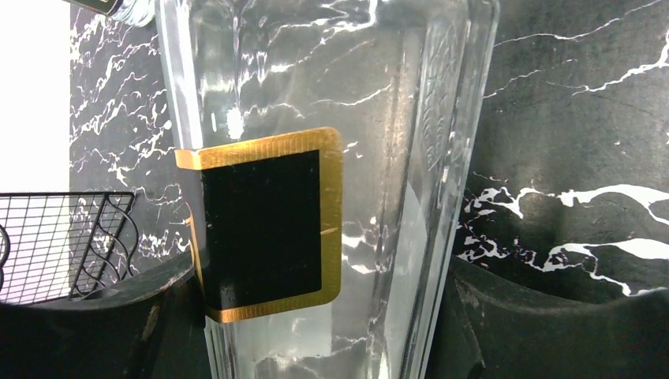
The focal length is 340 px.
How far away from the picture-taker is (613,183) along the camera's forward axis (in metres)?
0.12

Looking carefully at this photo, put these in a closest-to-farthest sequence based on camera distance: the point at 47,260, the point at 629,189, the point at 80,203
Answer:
1. the point at 629,189
2. the point at 80,203
3. the point at 47,260

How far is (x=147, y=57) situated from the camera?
35.7 cm

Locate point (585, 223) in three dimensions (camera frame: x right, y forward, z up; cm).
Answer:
(9.4, 12.3, -1.1)

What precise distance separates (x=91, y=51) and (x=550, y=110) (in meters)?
0.57

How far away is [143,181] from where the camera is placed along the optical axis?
360 millimetres

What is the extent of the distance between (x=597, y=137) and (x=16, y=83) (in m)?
0.71

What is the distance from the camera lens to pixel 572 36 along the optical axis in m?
0.13

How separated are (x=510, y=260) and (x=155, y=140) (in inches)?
13.10

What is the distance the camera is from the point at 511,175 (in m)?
0.14

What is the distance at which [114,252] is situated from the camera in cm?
40.4

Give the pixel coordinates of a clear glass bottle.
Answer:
[315,118]

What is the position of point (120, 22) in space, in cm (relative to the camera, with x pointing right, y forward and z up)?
(-25.3, 40.9, 20.7)

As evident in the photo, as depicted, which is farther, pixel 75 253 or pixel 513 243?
pixel 75 253

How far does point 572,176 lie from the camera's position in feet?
0.41

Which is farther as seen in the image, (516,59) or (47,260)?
(47,260)

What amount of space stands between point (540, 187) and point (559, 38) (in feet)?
0.19

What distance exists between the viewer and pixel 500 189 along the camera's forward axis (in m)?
0.14
